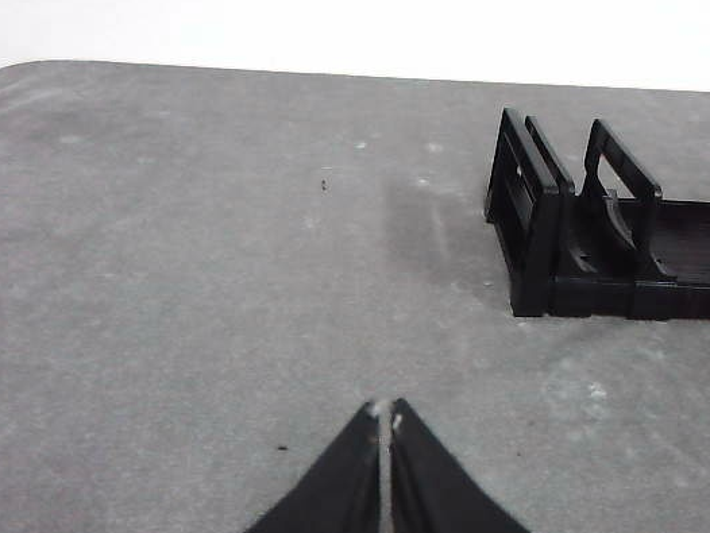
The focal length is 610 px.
Which of the two, the spot at (543, 344) or the spot at (621, 495), is further from the camera? The spot at (543, 344).
Tell me the distance between the spot at (568, 196) and the spot at (14, 427). In centimetres, please. 27 cm.
The spot at (578, 141): less than 100 cm from camera? Reply YES or NO. YES.
Tell me the distance from the camera to the spot at (616, 501). In centimetres, please. 24 cm.
Is the camera closer to the spot at (14, 427) than to the spot at (525, 103)? Reply YES or NO. YES.
Work out how far the spot at (568, 196) is from the camera's viewpoint. In centimetres, please. 30 cm.
How far apart, point to point, are the spot at (525, 103) and the spot at (616, 501), in centimetres? 49 cm.
